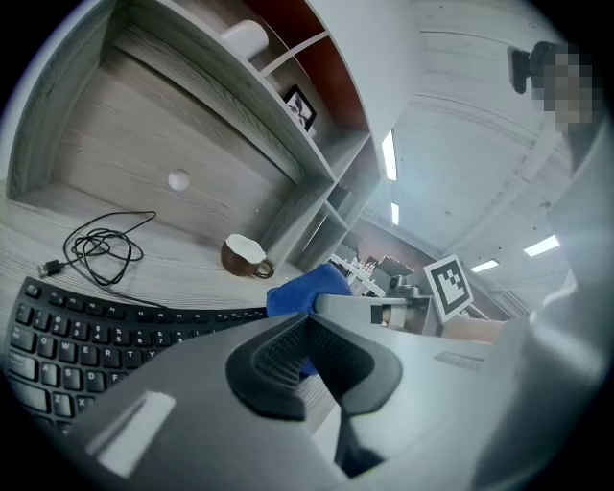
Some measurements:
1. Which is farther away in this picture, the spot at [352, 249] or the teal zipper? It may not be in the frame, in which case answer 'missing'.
missing
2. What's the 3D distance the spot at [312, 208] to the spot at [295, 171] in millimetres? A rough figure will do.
Approximately 137 mm
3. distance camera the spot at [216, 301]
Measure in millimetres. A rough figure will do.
Approximately 203 mm
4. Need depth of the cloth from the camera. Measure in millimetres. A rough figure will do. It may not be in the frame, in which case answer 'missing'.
Approximately 173 mm
